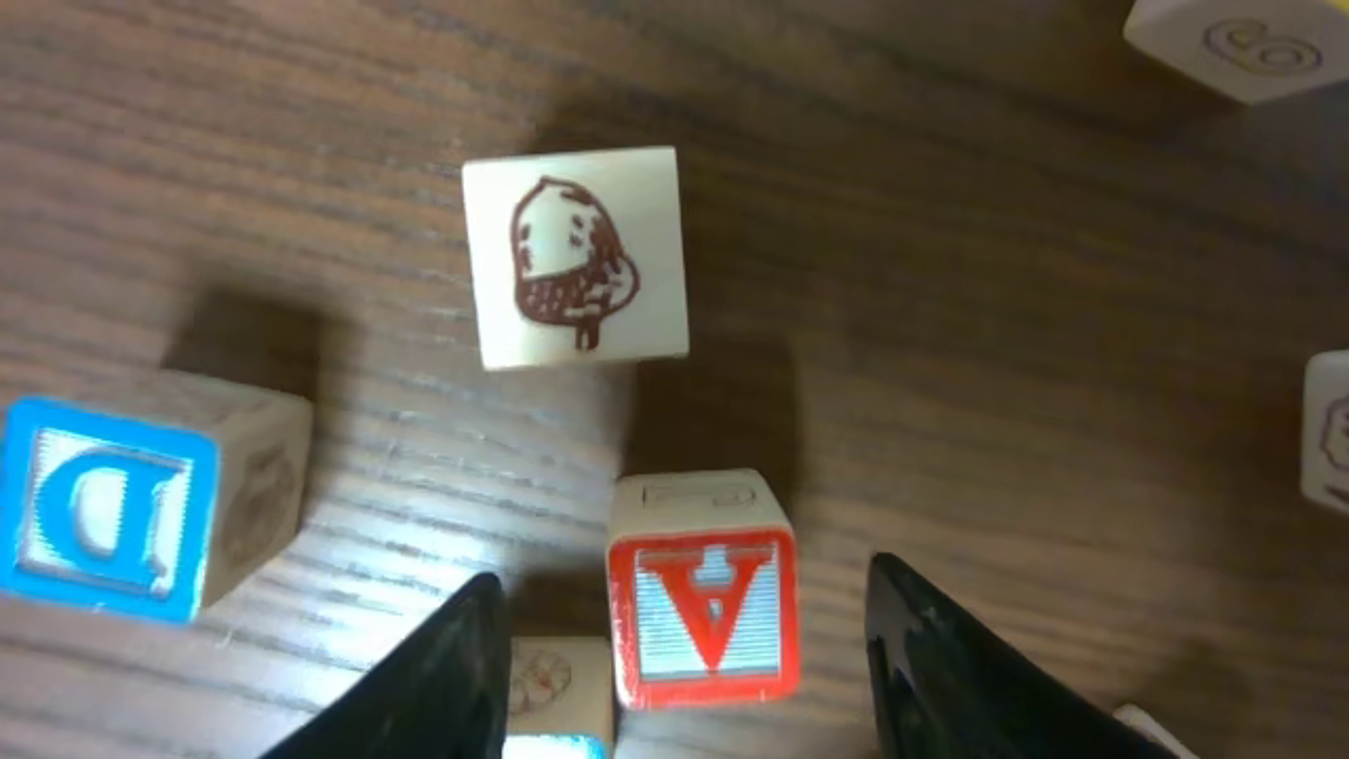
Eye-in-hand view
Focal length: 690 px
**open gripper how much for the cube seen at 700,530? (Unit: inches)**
1.1 in

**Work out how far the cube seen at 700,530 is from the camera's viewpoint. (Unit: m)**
0.105 m

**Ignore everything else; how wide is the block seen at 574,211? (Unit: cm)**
2.9 cm

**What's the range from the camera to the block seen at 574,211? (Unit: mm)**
95 mm

